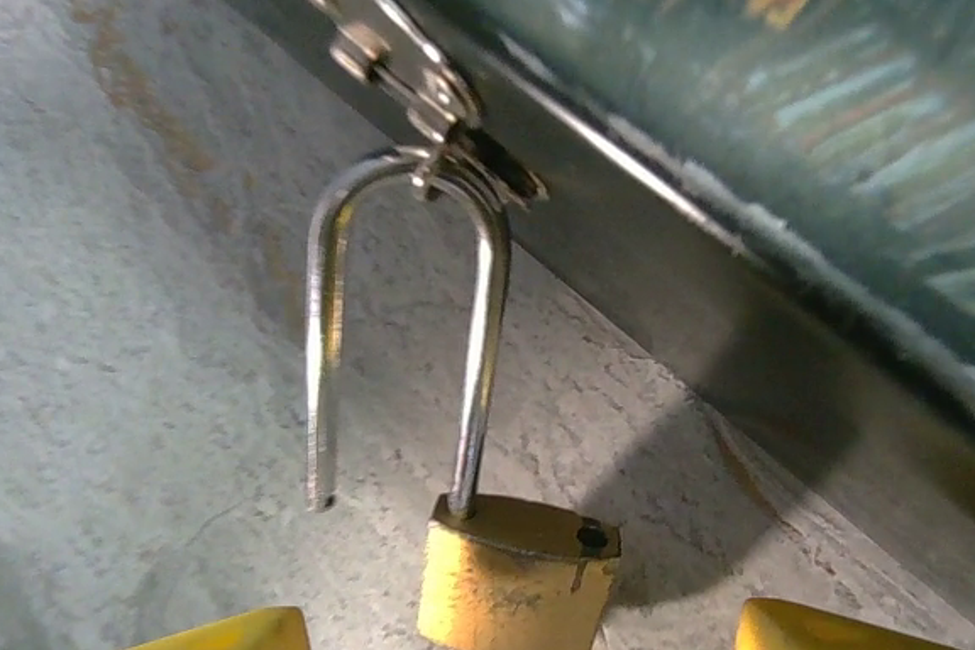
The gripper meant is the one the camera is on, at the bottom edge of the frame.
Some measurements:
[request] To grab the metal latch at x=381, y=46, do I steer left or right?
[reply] left
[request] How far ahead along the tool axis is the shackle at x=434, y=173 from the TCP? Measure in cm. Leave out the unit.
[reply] 0.6
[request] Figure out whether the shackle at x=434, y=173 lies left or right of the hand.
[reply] left
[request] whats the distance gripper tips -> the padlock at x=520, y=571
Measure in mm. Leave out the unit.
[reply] 10
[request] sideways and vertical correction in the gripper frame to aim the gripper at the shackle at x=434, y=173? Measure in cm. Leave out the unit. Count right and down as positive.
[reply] (-1.0, -6.2)
